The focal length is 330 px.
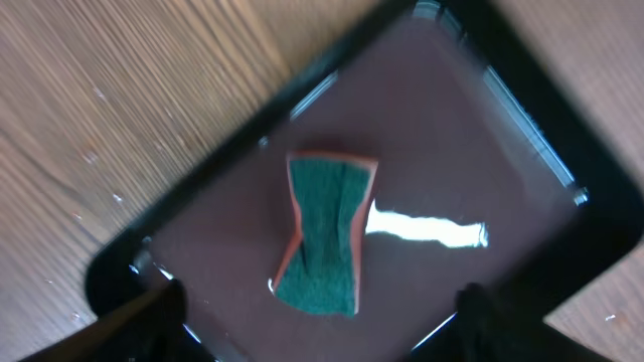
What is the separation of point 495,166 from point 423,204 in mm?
52

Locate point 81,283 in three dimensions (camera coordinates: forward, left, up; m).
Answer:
(0.220, 0.165, -0.069)

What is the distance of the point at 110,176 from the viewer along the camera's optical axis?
8.40 inches

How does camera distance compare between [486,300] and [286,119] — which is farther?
[286,119]

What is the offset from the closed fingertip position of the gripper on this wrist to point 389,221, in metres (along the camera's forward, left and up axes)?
(0.117, -0.044, 0.008)

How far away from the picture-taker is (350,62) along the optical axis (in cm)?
20.2

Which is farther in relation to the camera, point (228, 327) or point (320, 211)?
point (228, 327)

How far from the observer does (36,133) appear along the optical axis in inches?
8.33

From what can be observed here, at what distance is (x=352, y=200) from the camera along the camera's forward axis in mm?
183

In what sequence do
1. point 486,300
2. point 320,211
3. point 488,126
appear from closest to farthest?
point 486,300, point 320,211, point 488,126

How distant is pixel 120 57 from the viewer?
8.14 inches

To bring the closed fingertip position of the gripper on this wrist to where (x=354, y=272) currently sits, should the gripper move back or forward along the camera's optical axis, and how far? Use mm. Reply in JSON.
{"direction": "forward", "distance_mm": 95}

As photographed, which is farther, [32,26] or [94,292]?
[32,26]

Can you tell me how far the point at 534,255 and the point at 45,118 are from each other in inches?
13.01

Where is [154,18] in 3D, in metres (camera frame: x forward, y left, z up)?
(0.204, 0.106, 0.103)

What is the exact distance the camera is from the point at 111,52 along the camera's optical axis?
0.206 m

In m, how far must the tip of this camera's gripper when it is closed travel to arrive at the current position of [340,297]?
0.099

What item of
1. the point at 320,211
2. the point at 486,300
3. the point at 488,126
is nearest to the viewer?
the point at 486,300

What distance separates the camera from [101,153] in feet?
0.696

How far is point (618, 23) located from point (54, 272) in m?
0.401

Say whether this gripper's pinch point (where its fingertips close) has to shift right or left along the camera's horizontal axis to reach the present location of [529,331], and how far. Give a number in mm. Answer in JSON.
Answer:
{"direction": "right", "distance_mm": 43}

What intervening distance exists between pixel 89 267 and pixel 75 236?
0.198 ft

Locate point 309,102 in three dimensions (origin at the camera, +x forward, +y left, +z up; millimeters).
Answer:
(204, 9, 50)

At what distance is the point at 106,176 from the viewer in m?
0.213

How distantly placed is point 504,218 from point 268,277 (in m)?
0.159

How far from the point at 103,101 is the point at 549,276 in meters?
0.299

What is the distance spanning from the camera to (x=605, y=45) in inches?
8.03
